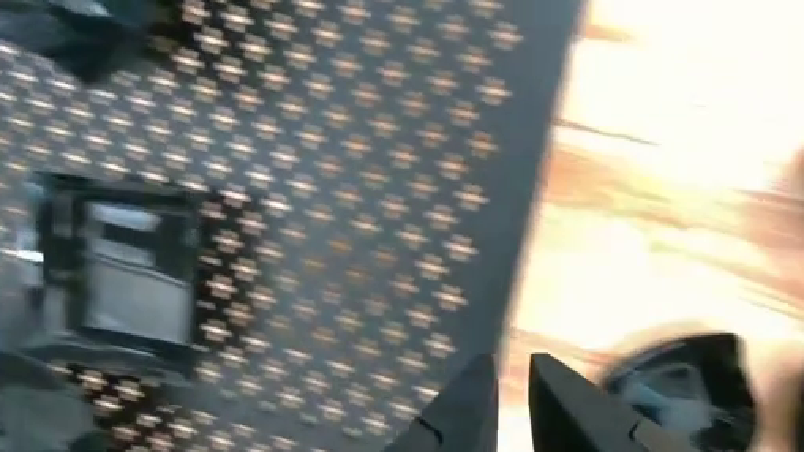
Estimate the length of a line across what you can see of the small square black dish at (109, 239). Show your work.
Actual size ≈ 6.7 cm
Opposite edges: (102, 366), (113, 183)
Size in the image = √((113 - 102)² + (366 - 183)²) = 183 px
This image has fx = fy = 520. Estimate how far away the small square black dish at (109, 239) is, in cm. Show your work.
Depth = focal length · actual size / size in the image = 520 · 6.7 / 183 = 19.0 cm
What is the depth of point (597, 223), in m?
0.302
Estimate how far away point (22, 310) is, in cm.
19.8
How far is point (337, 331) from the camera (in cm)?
17.3
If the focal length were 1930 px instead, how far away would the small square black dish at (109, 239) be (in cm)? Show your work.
Depth = focal length · actual size / size in the image = 1930 · 6.7 / 183 = 70.7 cm
